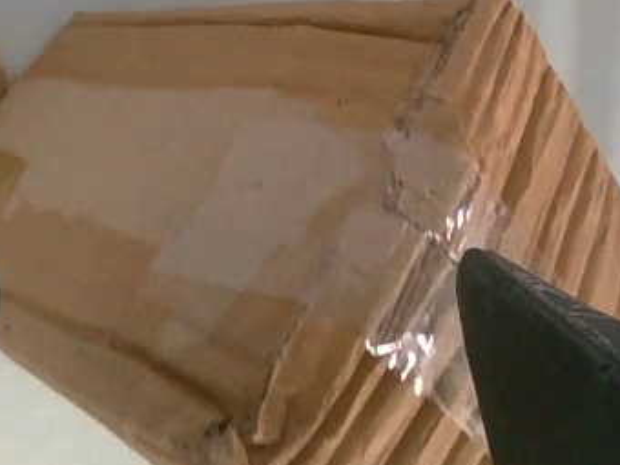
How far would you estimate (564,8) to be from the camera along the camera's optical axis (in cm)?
59.2

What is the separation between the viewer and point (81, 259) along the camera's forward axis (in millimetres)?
195

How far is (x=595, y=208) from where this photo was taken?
224 millimetres

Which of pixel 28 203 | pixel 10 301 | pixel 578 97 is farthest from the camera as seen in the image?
pixel 578 97

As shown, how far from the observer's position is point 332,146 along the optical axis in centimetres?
18.0

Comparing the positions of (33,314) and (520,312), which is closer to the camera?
(520,312)

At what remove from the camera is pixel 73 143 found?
23.5 cm

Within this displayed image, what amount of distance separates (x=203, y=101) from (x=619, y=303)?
0.432 feet

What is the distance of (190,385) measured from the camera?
0.157 meters

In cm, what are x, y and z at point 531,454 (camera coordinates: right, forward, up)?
(3.2, 11.9, -3.2)

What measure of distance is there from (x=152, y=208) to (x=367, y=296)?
63 millimetres

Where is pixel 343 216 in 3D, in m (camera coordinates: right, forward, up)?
(0.007, 0.169, 0.004)

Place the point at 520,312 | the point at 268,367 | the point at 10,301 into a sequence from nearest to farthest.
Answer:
the point at 520,312
the point at 268,367
the point at 10,301

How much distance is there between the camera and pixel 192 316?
6.50 inches

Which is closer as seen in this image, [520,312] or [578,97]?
[520,312]

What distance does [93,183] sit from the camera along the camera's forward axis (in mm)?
215

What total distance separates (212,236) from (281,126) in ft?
0.109

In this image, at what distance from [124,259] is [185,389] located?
44mm

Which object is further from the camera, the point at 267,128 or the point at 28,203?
the point at 28,203

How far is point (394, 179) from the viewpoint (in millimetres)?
171

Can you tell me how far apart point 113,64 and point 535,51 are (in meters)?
0.135

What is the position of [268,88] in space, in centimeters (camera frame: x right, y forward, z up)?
(-1.1, 20.3, 3.8)
